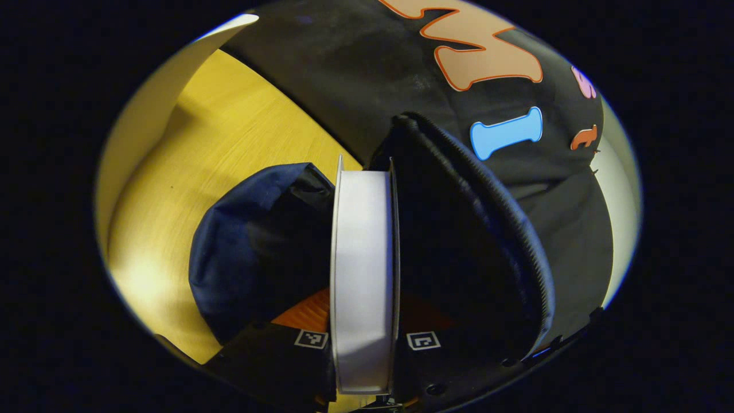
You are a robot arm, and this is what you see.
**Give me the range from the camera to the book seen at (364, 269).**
97 millimeters

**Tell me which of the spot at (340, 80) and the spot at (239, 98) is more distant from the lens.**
The spot at (340, 80)

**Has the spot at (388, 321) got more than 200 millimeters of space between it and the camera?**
No

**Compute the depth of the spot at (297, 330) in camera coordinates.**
66 millimeters

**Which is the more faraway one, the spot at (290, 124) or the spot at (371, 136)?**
The spot at (371, 136)

